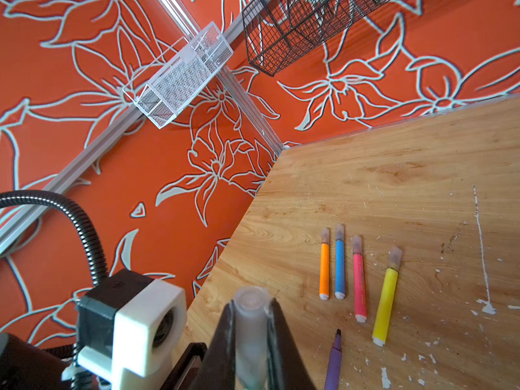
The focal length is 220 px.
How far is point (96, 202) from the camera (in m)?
0.528
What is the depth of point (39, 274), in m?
0.465
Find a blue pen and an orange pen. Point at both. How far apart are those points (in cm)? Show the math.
Blue pen: at (340, 266), depth ≈ 38.4 cm
Orange pen: at (325, 278), depth ≈ 38.7 cm
Difference in the image plane ≈ 3.4 cm
Depth difference = 38.7 - 38.4 = 0.3 cm
Distance = sqrt(difference in the image plane^2 + depth difference^2) = sqrt(3.4^2 + 0.3^2) = 3.4 cm
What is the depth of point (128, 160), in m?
0.572
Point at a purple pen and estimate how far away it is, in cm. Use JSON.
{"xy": [336, 355], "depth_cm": 30.6}
